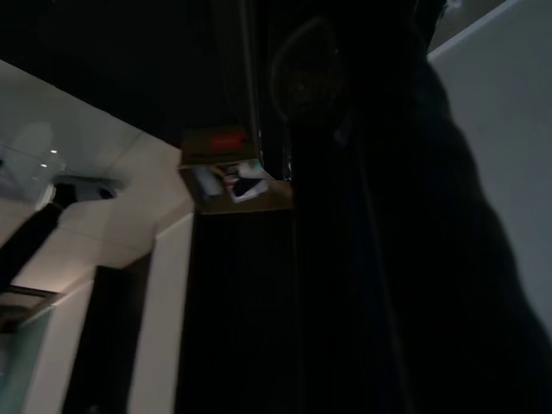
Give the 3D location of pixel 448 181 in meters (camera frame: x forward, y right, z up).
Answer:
(0.065, 0.032, 0.006)

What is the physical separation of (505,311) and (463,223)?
0.016 meters

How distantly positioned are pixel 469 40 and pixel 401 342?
0.972 meters

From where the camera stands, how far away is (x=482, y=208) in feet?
0.211

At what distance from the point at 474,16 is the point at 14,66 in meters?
1.188

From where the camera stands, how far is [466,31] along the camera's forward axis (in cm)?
82.1

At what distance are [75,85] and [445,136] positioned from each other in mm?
1145

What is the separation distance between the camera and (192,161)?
1029 millimetres

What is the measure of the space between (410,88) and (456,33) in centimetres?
95.8

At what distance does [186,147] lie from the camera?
3.491 ft

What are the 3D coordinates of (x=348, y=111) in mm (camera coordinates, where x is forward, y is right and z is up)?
(75, 15, 22)

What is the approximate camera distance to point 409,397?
0.059 metres

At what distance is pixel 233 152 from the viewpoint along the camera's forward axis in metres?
1.030

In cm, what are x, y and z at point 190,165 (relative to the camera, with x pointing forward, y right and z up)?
(103.2, -26.7, 14.5)

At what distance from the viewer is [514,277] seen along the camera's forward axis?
0.061 metres

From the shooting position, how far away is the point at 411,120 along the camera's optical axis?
0.223ft

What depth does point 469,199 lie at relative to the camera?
64 mm

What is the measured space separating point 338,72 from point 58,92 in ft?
3.842
